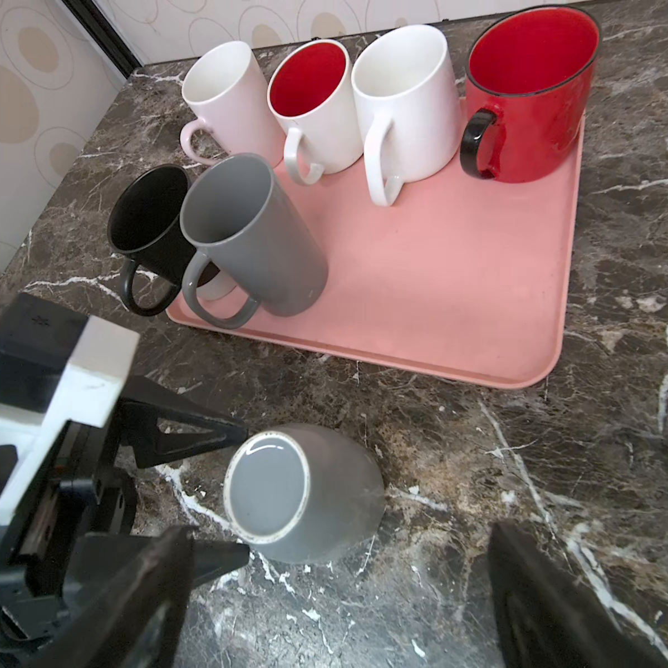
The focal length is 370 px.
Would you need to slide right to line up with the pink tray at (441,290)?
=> Yes.
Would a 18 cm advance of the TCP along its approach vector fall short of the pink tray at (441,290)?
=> Yes.
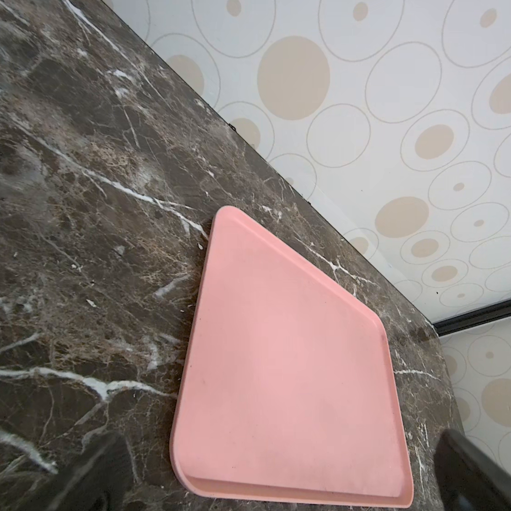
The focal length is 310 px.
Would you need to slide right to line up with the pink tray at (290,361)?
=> Yes.
